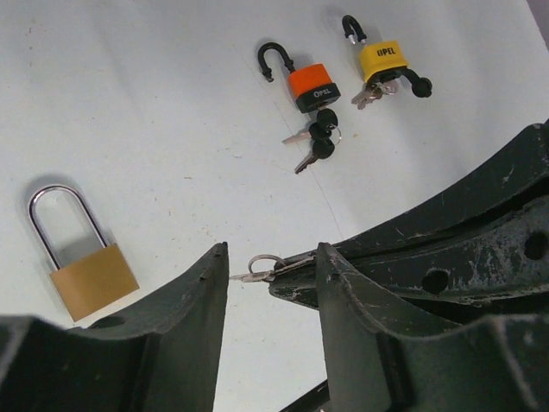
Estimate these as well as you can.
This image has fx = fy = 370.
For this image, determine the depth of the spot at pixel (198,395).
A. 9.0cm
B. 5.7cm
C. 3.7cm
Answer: A
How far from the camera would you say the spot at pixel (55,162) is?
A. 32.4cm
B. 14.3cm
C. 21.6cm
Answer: A
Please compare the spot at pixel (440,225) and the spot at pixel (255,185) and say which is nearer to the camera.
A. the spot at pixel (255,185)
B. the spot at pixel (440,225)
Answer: B
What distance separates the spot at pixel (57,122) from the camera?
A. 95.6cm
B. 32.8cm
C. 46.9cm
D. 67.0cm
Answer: B
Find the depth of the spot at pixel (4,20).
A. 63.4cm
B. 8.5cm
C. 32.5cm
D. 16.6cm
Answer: C
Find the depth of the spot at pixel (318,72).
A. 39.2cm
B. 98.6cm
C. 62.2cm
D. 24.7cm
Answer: A
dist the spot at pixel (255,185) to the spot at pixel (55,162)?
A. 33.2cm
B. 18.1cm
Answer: B
